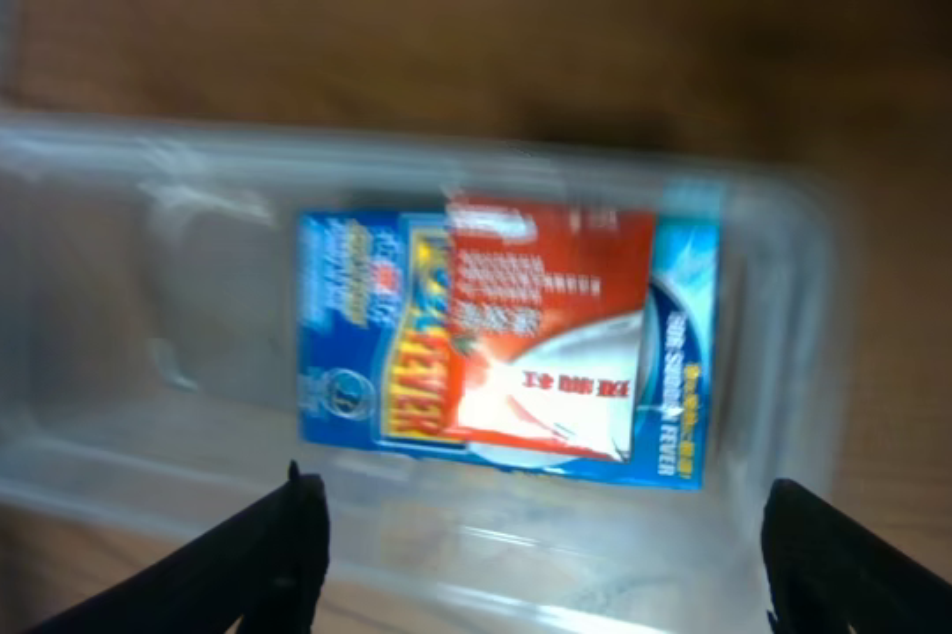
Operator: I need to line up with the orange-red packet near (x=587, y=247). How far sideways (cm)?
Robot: 1.4 cm to the right
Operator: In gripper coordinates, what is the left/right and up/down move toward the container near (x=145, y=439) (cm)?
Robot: 21.8 cm to the left, then 11.9 cm down
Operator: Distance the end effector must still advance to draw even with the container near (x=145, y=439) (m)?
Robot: around 0.179 m
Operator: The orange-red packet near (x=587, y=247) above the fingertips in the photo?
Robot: yes
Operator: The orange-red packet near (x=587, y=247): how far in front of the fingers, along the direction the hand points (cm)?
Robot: around 11.5 cm
